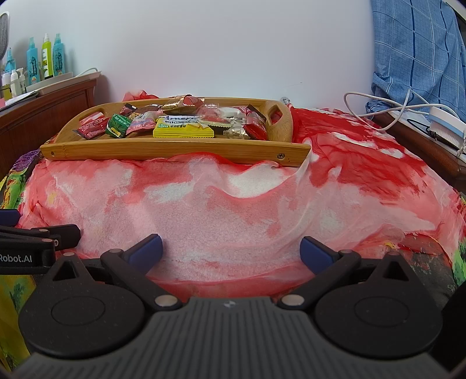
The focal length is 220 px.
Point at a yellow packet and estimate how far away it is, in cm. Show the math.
Location: (180, 126)
Opposite edges: (155, 126), (209, 126)
Size in the image = 209 - 155 = 54 px
Real size ≈ 6.9 cm
Distance = focal length * real size / size in the image = 220 * 6.9 / 54 = 28.1 cm
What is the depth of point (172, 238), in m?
0.16
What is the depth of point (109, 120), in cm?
28.1
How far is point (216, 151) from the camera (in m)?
0.23
